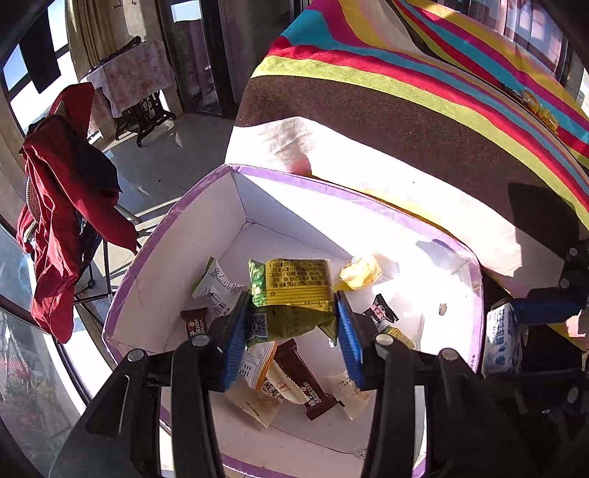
In terms of distance from the camera, does the spot at (x=451, y=117) exceed the spot at (x=360, y=268)? Answer yes or no.

No.

More than 300 centimeters between the camera and the spot at (x=192, y=142)? Answer yes or no.

No.

What's the 3D distance the yellow-green snack packet at pixel (x=294, y=291) to the loose yellow candy at pixel (x=360, y=272)?

16.2 centimeters.

At what distance from the camera does the loose yellow candy at pixel (x=360, y=272) appear?

25.2 centimeters.

How far away from the viewer does the yellow-green snack packet at pixel (x=294, y=291) sit?

11.0 centimeters.

If I'm looking through this camera, how far away is the spot at (x=391, y=66)?

14.9 centimeters.

Is the spot at (x=314, y=49) set back farther from the camera than the spot at (x=319, y=313)? Answer yes or no.

Yes.

